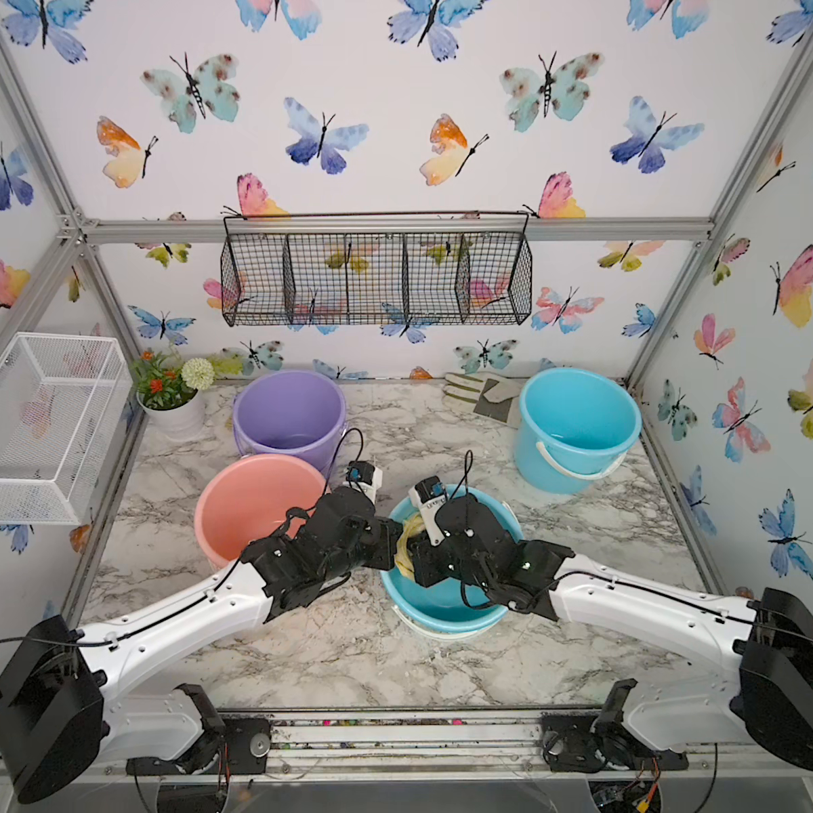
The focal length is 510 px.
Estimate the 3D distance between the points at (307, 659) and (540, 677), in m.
0.378
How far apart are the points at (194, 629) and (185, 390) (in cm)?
68.7
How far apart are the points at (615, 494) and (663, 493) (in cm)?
11.0
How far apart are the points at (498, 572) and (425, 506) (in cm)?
15.4
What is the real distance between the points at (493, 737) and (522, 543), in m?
0.340
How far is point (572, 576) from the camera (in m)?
0.549
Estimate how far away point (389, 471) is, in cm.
107.8
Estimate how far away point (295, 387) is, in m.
0.985
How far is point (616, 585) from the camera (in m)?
0.527
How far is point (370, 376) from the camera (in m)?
1.279
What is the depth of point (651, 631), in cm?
49.9
